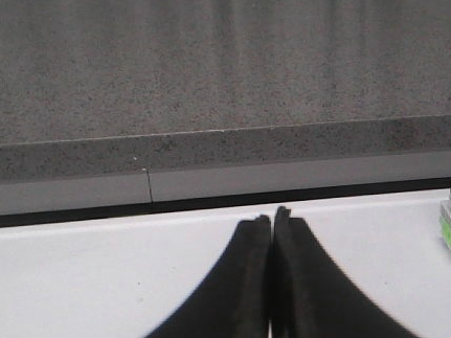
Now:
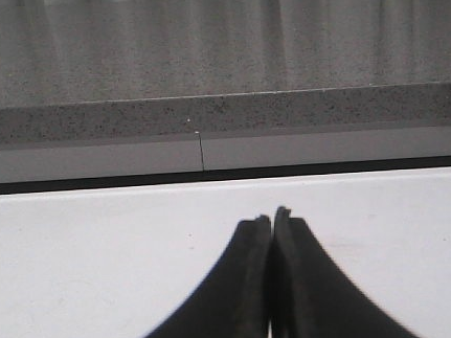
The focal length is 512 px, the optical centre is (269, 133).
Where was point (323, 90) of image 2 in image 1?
[272, 128]
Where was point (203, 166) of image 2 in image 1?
[151, 198]
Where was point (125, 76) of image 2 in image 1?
[66, 104]
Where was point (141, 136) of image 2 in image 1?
[86, 174]
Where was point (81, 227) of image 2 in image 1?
[25, 275]
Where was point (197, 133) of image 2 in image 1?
[144, 170]
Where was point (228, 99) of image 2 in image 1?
[175, 138]
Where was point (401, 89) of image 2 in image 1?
[348, 126]
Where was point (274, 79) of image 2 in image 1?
[223, 110]
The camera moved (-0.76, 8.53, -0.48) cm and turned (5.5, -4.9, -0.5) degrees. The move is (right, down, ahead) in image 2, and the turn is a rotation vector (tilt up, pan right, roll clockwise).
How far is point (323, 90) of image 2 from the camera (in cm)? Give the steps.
Same point in image 1: (272, 128)
Lens distortion: small
With the camera's turn undone = (272, 128) rotated by (-5.5, 4.9, 0.5) degrees = (316, 178)
Shift in y = 178 - 90 = 88 px
Pixels from centre = 178 - 133 = 45 px
Depth = (focal length × move down - pixels from centre × move ahead) / shift = (512 × 8.53 - 45 × (-0.48)) / 88 = (4367.36 - (-21.6)) / 88 = 4388.96 / 88 = 49.9 cm
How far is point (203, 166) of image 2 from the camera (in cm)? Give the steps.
Same point in image 1: (151, 198)
Lens distortion: small
With the camera's turn undone = (151, 198) rotated by (-5.5, 4.9, 0.5) degrees = (194, 246)
Shift in y = 246 - 166 = 80 px
Pixels from centre = 246 - 133 = 113 px
Depth = (focal length × move down - pixels from centre × move ahead) / shift = (512 × 8.53 - 113 × (-0.48)) / 80 = (4367.36 - (-54.24)) / 80 = 4421.6 / 80 = 55.3 cm
